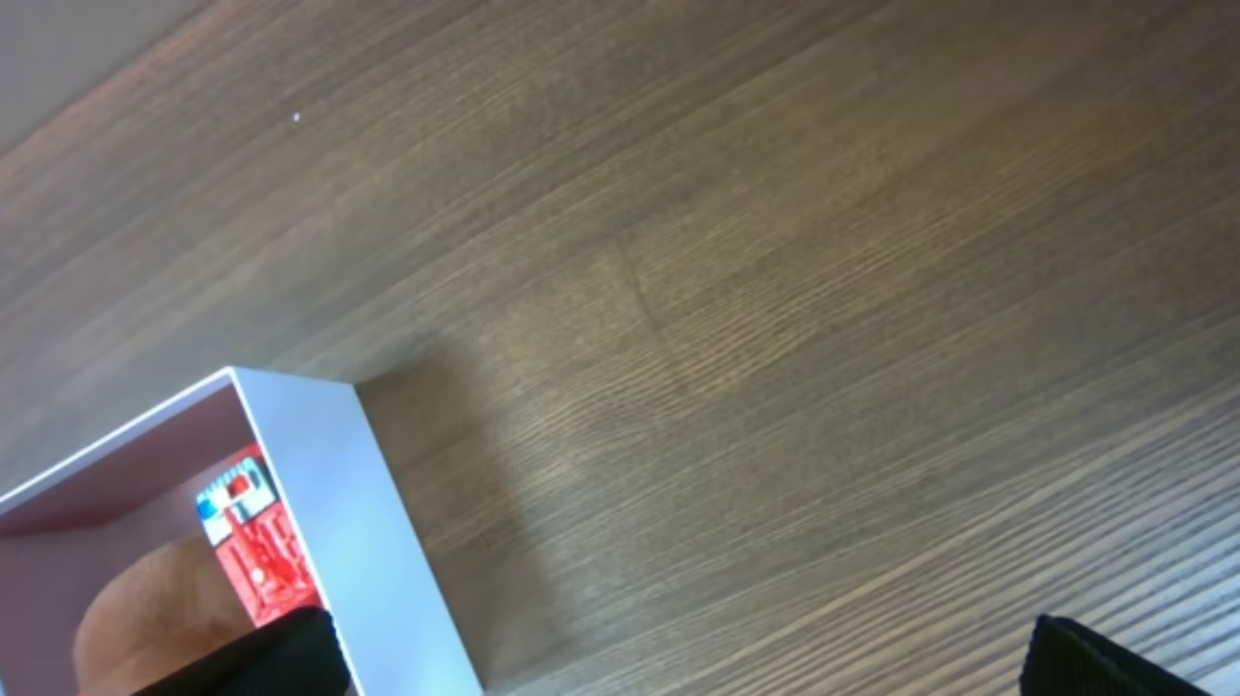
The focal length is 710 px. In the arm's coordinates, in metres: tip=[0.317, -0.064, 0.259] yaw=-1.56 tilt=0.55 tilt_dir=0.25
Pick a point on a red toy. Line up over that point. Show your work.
Red toy: at (246, 519)
Spot straight below the gripper: (757, 508)
Error right in the picture ≈ -0.240 m
Error up in the picture ≈ -0.005 m
Picture right, in the arm's axes = (cos(yaw), sin(yaw)) = (cos(-1.56), sin(-1.56)) = (0.011, -1.000)
Picture up, in the arm's axes = (-sin(yaw), cos(yaw)) = (1.000, 0.011)
Move = error right · picture right + error up · picture up = -0.240 · (0.011, -1.000) + (-0.005) · (1.000, 0.011) = (-0.008, 0.240) m
Goal = tip + move = (0.317, -0.064) + (-0.008, 0.240) = (0.309, 0.176) m
Length of the move = √((-0.008)² + 0.240²) = 0.240 m
Lined up before the move (within 0.02 m)? 0.240 ≥ 0.02, so no
